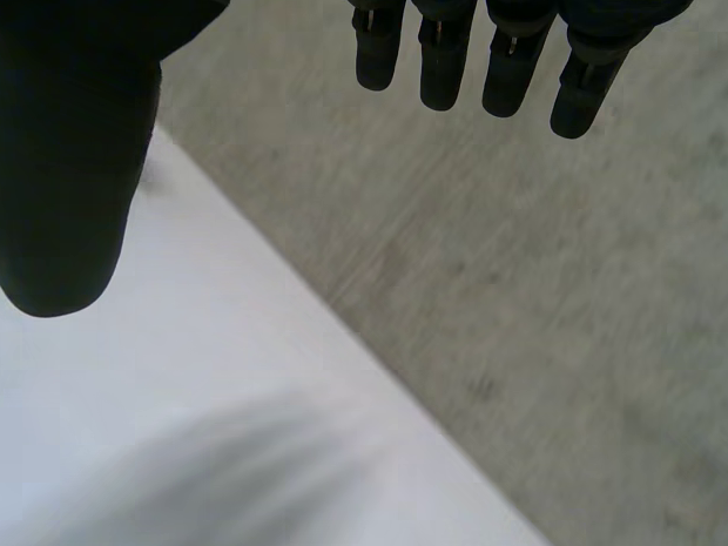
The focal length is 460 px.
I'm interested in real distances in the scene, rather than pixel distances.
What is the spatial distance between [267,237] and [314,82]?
0.738 feet

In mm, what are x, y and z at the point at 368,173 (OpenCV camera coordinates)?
(5, -128, 595)

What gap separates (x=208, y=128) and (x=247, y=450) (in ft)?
1.787

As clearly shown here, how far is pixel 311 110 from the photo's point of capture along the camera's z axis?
0.637 meters

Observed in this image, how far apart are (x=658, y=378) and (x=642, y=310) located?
0.067m

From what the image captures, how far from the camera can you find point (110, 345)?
34.2 centimetres

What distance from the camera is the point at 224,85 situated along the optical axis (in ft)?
2.328

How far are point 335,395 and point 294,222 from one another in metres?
0.271

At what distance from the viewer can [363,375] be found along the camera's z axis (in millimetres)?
524

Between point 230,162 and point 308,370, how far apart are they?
14.92 inches

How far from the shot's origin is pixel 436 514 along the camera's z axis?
40.5cm

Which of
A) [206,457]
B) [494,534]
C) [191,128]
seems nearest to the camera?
[206,457]

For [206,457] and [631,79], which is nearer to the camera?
[206,457]

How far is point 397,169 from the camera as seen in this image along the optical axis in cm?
57.7

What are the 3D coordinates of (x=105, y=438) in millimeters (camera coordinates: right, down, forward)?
(-162, 104, 285)

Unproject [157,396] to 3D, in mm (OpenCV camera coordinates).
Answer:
(-150, 90, 332)

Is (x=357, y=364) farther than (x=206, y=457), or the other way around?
(x=357, y=364)

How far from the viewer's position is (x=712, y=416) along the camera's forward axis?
43.1cm

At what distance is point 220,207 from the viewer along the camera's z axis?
0.638 meters

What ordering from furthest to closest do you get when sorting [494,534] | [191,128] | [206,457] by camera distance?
[191,128], [494,534], [206,457]

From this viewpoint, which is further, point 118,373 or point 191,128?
point 191,128

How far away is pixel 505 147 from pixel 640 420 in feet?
1.032

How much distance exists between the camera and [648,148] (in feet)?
1.510
